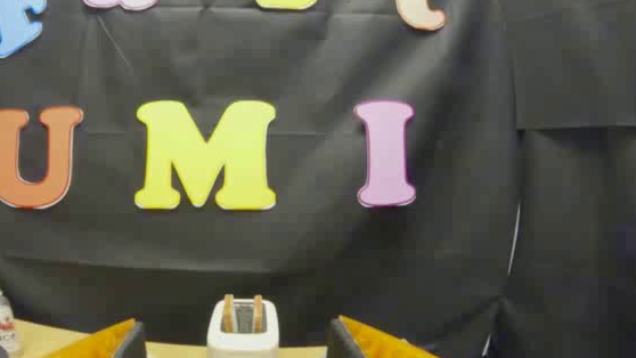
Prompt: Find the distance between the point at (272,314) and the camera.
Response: About 68.8 cm

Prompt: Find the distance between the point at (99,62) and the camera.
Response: About 83.4 cm

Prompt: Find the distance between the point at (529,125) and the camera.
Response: About 106.1 cm

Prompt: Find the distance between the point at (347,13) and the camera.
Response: About 103.7 cm

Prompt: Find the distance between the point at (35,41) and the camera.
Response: About 76.4 cm

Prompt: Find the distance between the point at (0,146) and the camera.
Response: About 73.1 cm

